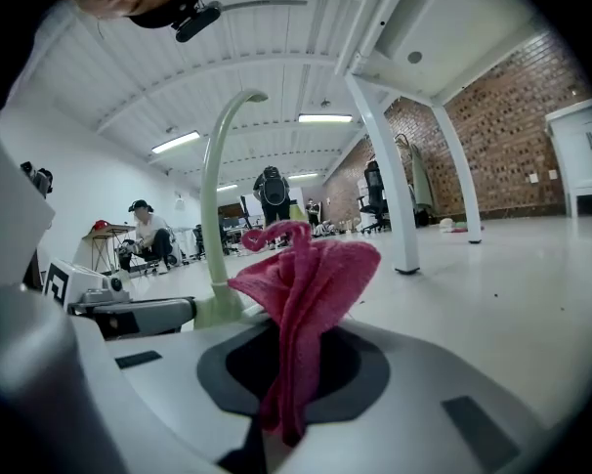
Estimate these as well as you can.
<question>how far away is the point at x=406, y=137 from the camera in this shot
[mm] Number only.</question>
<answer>2018</answer>
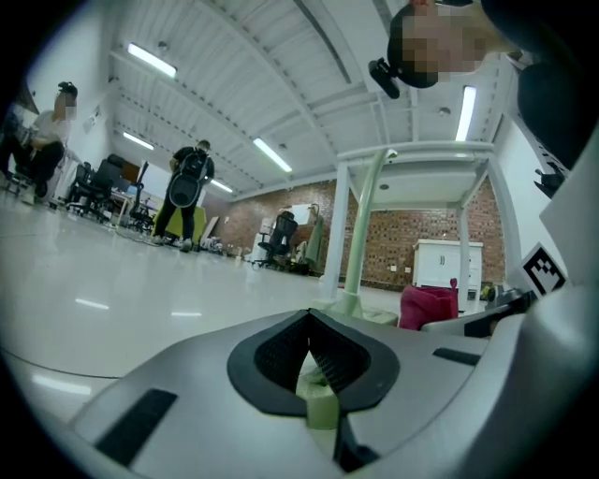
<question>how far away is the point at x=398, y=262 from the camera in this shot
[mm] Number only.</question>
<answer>2198</answer>
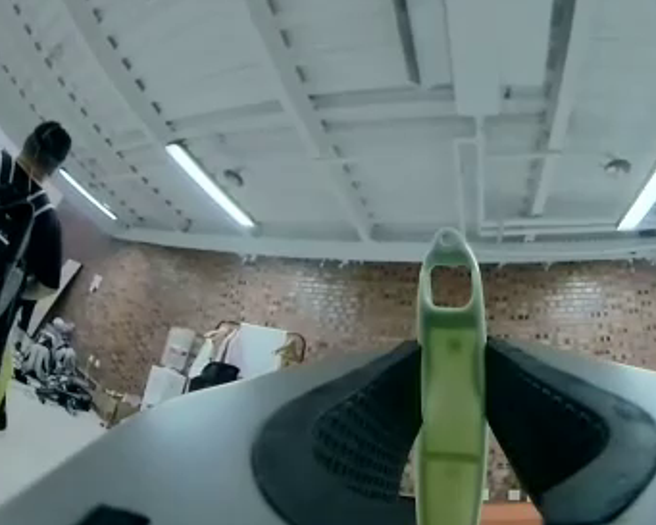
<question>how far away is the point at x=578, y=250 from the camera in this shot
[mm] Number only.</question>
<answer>2131</answer>
